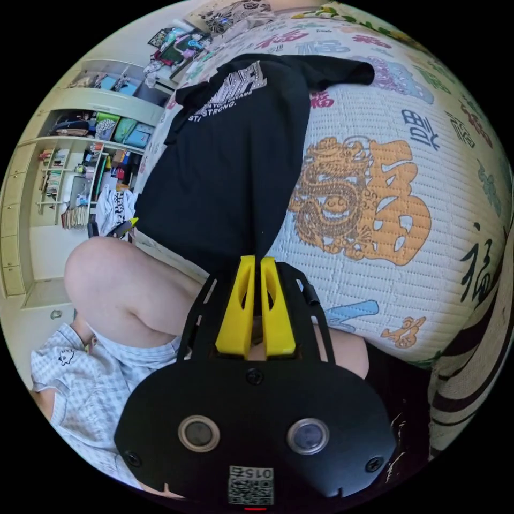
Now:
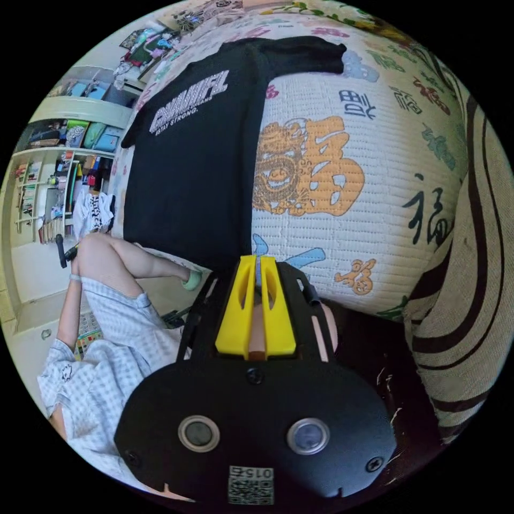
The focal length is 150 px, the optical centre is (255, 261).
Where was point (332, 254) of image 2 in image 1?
[386, 309]
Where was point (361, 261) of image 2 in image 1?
[413, 318]
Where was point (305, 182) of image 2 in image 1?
[368, 219]
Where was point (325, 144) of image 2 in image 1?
[393, 175]
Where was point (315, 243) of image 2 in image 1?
[370, 295]
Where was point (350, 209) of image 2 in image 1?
[413, 259]
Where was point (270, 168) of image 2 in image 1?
[326, 194]
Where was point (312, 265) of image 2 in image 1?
[362, 319]
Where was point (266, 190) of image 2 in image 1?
[320, 221]
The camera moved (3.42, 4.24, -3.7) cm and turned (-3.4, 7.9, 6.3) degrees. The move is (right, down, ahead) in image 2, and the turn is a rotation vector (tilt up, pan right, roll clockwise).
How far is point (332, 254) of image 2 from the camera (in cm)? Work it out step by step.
In image 1: (386, 309)
Lens distortion: too large to triangulate
Estimated depth ≈ 19.8 cm
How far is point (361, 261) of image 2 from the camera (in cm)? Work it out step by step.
In image 1: (413, 318)
Lens distortion: too large to triangulate
Estimated depth ≈ 18.3 cm
